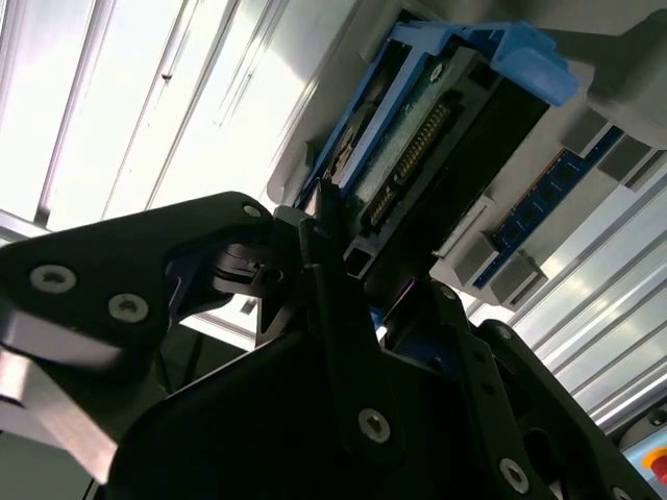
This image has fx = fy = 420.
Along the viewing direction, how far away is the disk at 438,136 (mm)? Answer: It's about 112 millimeters away.
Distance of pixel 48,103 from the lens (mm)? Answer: Somewhere near 249 millimeters.
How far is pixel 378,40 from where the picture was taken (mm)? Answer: I'd estimate 225 millimeters.
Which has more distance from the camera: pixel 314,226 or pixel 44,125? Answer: Pixel 44,125 lies farther out.
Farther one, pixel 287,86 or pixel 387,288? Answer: Pixel 287,86 is the more distant one.
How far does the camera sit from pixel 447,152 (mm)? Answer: Its depth is about 109 millimeters.
